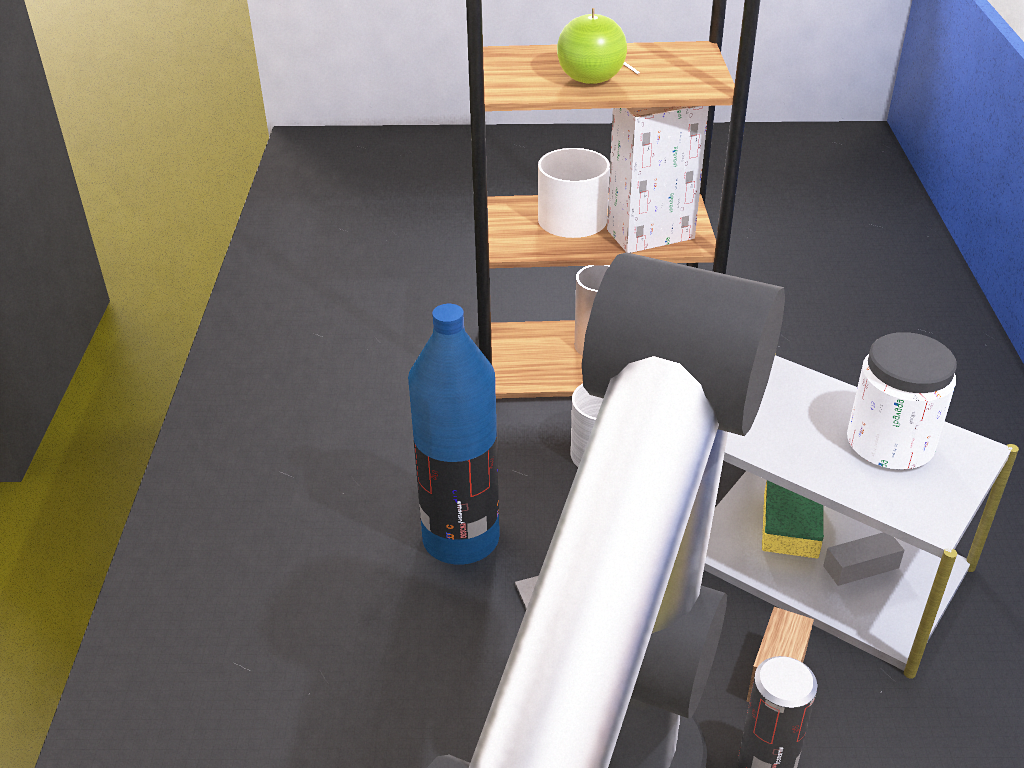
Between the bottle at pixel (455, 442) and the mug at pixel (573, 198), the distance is 0.4m.
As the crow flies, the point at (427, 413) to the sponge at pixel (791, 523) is 0.4m.
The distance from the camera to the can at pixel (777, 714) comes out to 1.0m.
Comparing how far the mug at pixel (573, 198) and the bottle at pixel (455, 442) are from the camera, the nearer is the bottle.
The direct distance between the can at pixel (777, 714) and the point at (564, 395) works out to 0.6m.
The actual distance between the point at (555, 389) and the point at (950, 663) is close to 0.6m.
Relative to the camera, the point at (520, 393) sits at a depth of 1.5m.
